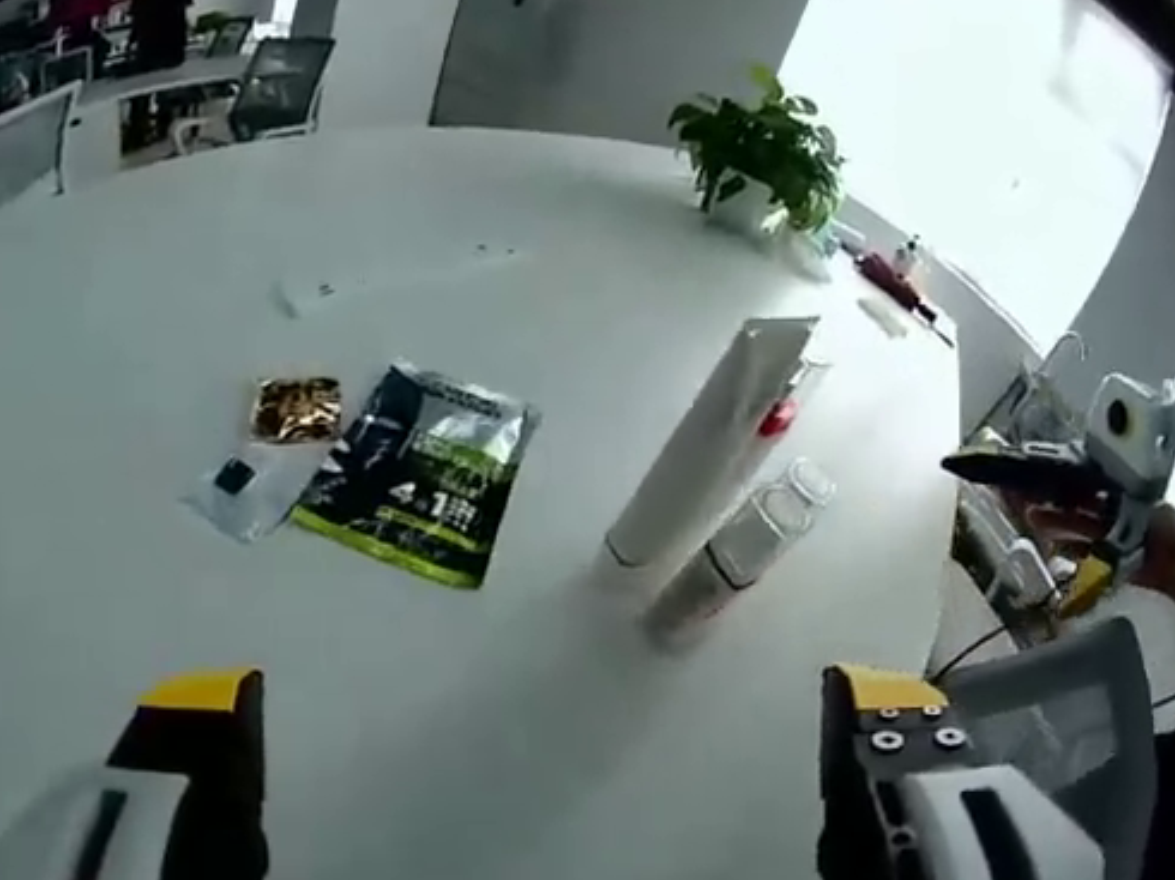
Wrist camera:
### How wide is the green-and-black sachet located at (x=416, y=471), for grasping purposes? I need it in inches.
4.5 in

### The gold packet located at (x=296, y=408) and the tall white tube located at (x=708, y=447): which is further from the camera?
the gold packet

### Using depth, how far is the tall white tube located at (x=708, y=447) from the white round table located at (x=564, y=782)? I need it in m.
0.172 m

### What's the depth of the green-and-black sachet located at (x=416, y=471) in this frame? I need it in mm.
307 mm

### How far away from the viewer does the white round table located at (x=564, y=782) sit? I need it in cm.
20.5 cm

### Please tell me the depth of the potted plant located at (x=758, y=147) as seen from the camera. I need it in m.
0.766 m

